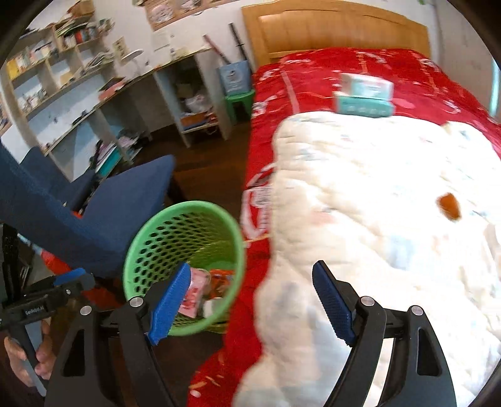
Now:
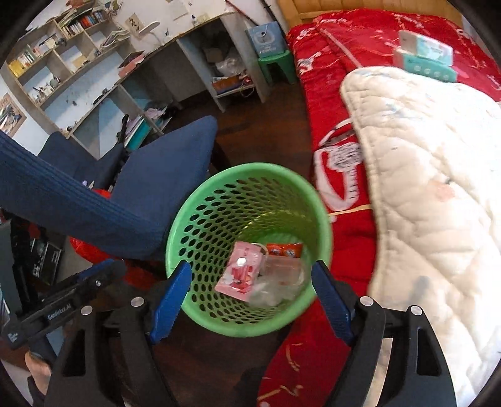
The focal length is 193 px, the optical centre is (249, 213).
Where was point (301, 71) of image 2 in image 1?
[253, 115]
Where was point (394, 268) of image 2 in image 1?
[274, 278]
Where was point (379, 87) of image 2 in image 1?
[302, 133]
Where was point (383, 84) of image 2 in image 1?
[306, 130]
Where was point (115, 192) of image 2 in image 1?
[85, 215]
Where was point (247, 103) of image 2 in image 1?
[211, 140]
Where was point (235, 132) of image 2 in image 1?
[197, 168]
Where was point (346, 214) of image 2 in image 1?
[257, 241]
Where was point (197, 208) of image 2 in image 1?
[150, 235]
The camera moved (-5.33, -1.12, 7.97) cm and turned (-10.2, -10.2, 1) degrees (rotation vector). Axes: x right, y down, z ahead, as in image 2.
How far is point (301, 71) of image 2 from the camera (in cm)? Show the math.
Same point in image 1: (253, 115)
Lens distortion: too large to triangulate
Depth by eye ≈ 50.0 cm
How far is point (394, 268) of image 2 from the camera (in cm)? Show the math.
Same point in image 1: (274, 278)
Lens distortion: too large to triangulate
Depth by eye ≈ 11.8 cm
